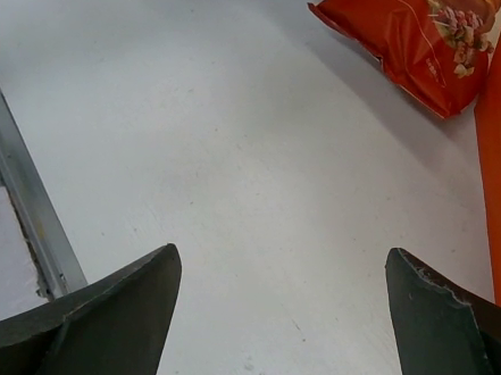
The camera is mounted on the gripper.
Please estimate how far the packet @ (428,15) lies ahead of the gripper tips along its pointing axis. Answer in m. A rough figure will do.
0.30 meters

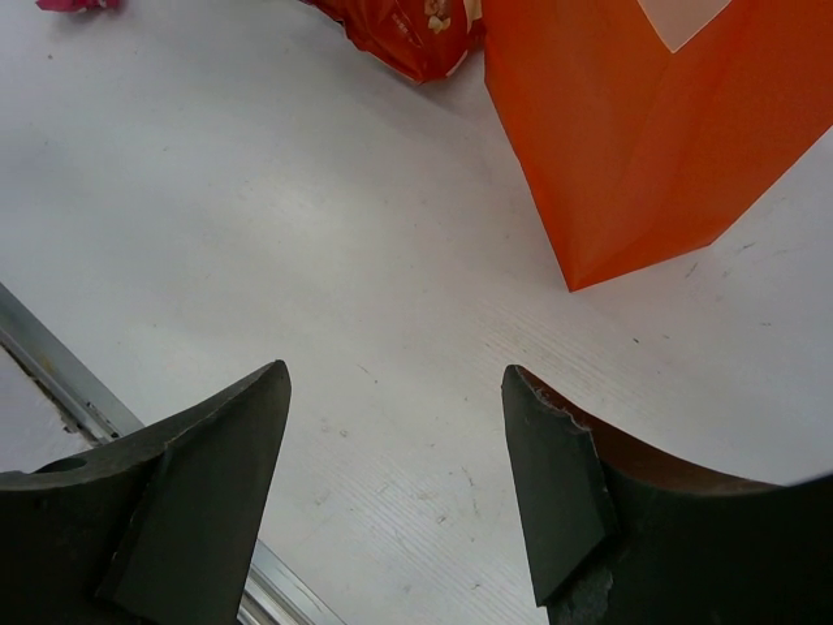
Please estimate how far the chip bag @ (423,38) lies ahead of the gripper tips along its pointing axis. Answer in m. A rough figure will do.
0.34 meters

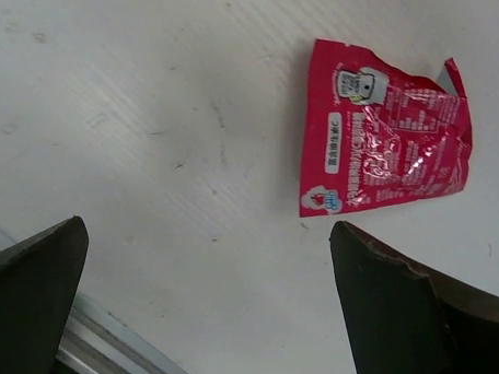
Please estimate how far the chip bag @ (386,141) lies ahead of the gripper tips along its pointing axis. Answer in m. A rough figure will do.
0.08 meters

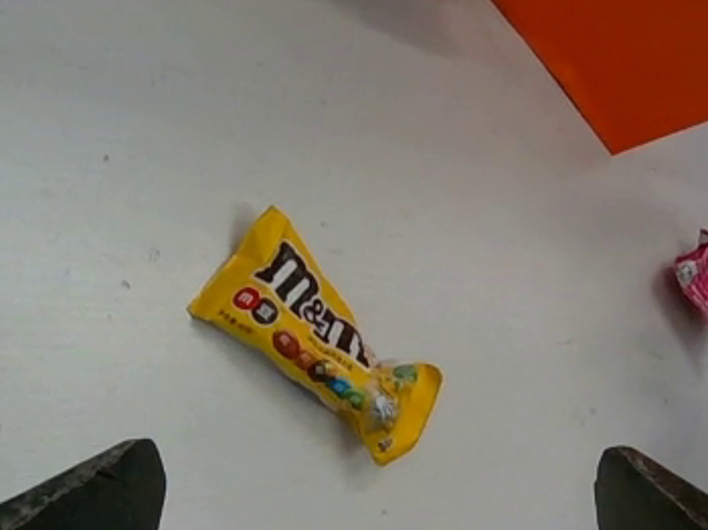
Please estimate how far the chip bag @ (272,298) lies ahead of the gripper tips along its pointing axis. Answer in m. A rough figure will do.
0.18 meters

